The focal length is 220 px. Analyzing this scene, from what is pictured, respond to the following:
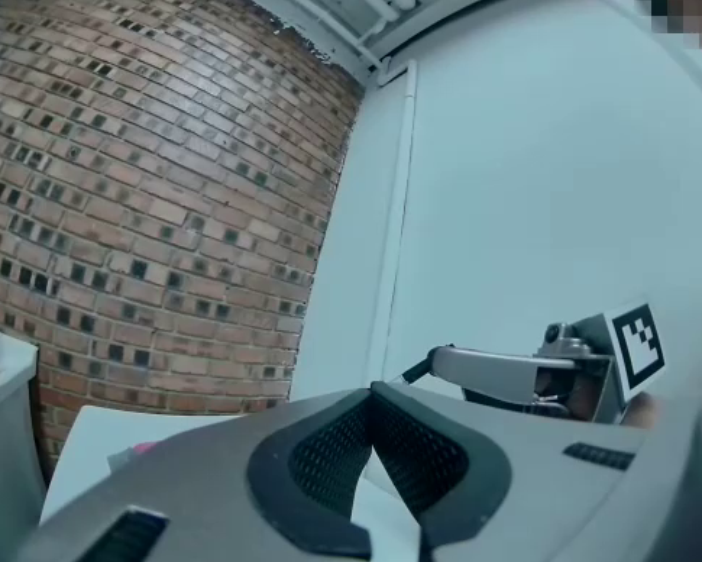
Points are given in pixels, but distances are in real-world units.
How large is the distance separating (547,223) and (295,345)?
84.0 cm

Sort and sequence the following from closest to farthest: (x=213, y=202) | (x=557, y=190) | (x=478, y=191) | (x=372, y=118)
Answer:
1. (x=557, y=190)
2. (x=478, y=191)
3. (x=213, y=202)
4. (x=372, y=118)

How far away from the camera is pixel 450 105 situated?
588mm

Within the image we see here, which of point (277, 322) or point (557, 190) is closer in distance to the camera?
point (557, 190)

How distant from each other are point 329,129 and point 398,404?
3.812 ft

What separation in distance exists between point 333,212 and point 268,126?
1.435ft

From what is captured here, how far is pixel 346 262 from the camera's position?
2.410 ft

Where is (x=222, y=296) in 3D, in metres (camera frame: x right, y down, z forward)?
(-0.408, 0.047, 0.643)

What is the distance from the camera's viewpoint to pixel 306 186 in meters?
0.854

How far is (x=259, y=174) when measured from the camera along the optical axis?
725 millimetres

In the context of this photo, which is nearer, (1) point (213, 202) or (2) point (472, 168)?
(2) point (472, 168)

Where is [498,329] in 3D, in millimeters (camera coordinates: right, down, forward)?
(272, 90, 348)

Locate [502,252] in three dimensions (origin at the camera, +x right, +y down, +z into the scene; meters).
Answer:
(0.303, -0.058, 0.378)

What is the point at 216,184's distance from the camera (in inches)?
24.68

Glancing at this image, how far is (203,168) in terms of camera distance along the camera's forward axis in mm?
595

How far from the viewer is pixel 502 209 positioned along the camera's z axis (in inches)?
15.67

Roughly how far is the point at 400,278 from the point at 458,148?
0.414m

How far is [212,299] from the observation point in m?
0.620

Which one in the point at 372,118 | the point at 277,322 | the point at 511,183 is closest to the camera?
the point at 511,183

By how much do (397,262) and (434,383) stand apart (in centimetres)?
30.7

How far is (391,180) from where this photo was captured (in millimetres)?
680

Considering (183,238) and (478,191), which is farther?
(183,238)

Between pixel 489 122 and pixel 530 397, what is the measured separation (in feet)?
2.252
